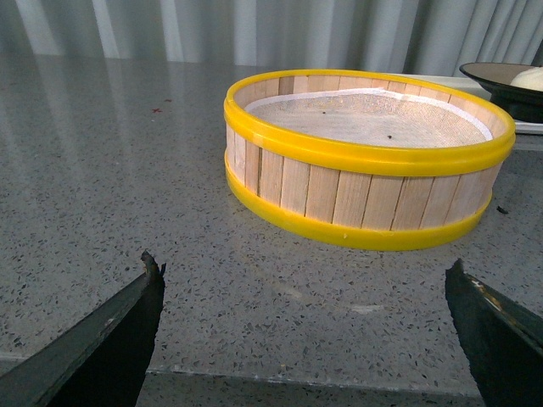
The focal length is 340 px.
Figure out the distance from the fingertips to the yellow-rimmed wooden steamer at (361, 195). roughly 106 millimetres
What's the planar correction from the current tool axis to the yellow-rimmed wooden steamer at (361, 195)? right: 43 millimetres / down: 21 millimetres
